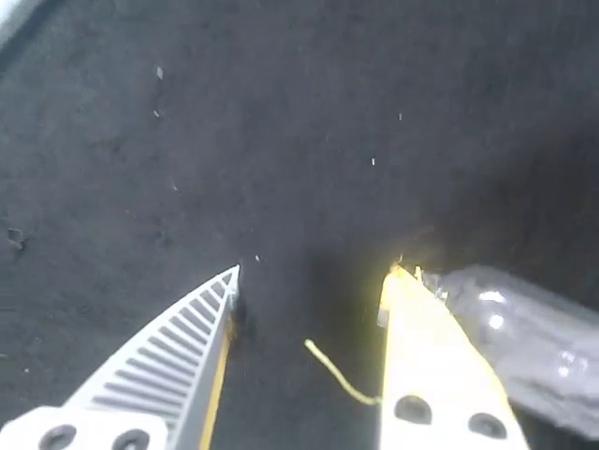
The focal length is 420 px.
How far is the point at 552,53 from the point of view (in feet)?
0.482

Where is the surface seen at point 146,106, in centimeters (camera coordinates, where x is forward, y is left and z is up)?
(15.7, 5.2, 4.1)

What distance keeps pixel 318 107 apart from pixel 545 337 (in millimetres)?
115

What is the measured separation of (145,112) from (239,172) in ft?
0.133

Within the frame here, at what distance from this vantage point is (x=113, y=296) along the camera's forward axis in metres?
0.169

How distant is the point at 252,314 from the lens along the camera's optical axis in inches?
6.54

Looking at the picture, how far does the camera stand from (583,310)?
0.158 meters

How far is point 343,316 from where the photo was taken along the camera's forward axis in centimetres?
16.4

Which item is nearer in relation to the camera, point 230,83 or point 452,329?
point 452,329

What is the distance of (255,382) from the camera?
17.0 cm

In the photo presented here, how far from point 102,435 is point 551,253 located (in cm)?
15.6

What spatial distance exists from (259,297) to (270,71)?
0.084 meters

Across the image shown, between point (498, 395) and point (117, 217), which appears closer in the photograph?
point (498, 395)

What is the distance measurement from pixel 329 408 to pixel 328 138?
0.106m

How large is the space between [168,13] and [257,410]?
154mm

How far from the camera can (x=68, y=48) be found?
15.5 cm

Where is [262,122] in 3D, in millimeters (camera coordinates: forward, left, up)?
(155, 10, 35)

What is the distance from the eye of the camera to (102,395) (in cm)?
8.0

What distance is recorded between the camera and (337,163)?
0.156 meters

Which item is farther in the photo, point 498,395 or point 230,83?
point 230,83

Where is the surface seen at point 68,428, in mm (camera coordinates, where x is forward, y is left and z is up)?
(69, 36, -34)
